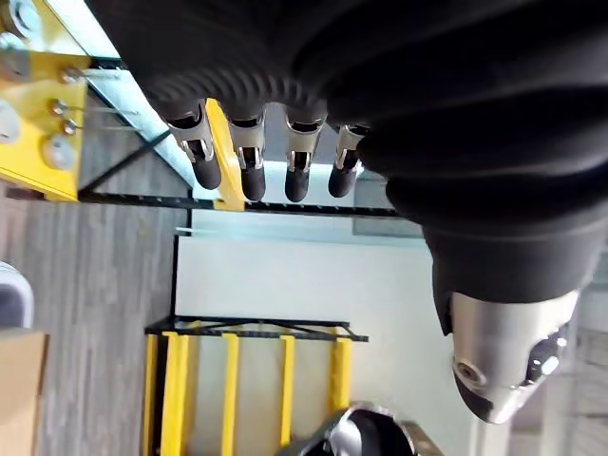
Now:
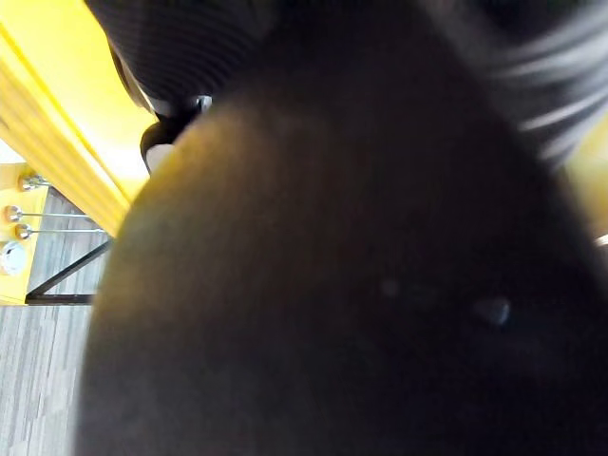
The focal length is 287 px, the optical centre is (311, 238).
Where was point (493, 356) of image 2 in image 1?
out of view
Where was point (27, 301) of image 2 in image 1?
[79, 198]
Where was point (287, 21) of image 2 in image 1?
out of view
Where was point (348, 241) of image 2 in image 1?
out of view
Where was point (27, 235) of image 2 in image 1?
[71, 130]
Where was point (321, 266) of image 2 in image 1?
out of view
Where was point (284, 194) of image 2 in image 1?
out of view
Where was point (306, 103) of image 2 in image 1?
out of view
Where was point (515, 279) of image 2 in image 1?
out of view
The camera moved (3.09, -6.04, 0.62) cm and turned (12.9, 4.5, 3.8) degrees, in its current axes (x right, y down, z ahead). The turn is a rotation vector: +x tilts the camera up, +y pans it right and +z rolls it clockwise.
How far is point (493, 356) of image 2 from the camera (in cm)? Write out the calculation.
Same point in image 1: out of view, so can't triangulate
Estimated depth ~ 4.9 cm
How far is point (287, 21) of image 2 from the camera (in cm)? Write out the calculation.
Same point in image 1: out of view, so can't triangulate
Estimated depth ~ 6.8 cm
